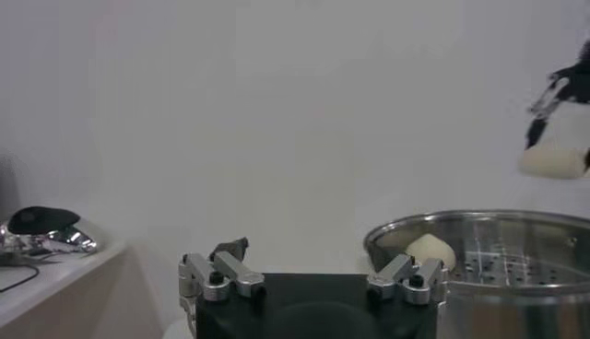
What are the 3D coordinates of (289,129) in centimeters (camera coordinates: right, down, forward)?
(-1.5, -9.1, 67.4)

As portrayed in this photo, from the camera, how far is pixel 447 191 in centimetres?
71.8

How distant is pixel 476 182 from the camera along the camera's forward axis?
2.356ft

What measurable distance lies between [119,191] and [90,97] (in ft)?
0.694

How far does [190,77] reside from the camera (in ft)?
2.119

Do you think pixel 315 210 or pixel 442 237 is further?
pixel 315 210

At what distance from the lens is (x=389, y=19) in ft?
2.105

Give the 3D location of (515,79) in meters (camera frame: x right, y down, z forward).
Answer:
(0.505, -0.209, 0.691)

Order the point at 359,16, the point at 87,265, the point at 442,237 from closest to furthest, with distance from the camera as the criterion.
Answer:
the point at 442,237 → the point at 87,265 → the point at 359,16

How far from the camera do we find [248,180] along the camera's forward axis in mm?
688

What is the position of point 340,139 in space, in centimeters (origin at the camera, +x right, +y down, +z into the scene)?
(9.9, -7.0, 68.4)

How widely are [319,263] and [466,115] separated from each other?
48.8cm

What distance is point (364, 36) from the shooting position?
25.42 inches

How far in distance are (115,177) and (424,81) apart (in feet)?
2.375

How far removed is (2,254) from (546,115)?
98.1cm

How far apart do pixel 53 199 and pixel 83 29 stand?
1.236 ft

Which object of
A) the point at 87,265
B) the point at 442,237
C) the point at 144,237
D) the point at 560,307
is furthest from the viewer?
the point at 144,237

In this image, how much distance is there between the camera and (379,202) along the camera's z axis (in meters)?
0.713

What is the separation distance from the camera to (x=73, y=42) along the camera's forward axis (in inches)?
24.69

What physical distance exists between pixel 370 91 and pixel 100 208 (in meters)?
0.663

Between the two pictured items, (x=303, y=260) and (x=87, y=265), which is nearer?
(x=87, y=265)

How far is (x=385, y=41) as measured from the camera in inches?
25.62

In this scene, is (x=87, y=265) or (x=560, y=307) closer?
(x=560, y=307)
